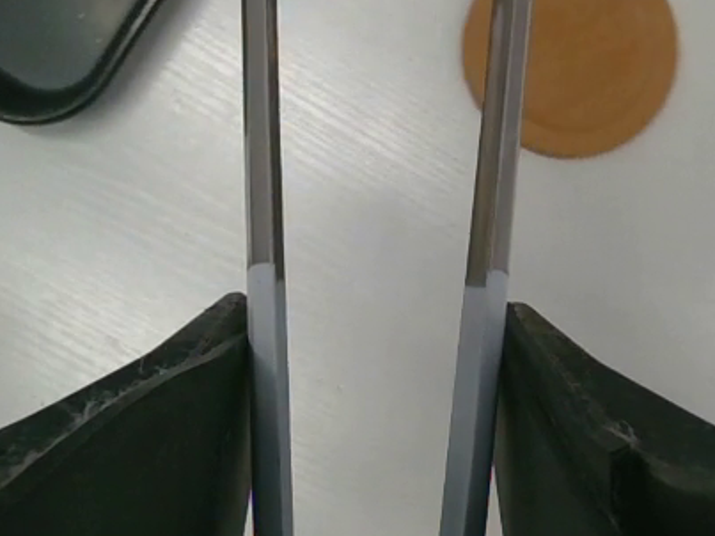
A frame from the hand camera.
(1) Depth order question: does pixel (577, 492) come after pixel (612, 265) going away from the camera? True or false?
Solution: False
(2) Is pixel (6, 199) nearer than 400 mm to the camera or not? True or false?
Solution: True
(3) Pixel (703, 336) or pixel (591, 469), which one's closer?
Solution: Pixel (591, 469)
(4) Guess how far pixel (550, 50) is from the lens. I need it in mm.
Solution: Around 307 mm
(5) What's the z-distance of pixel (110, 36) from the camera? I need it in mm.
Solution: Around 315 mm
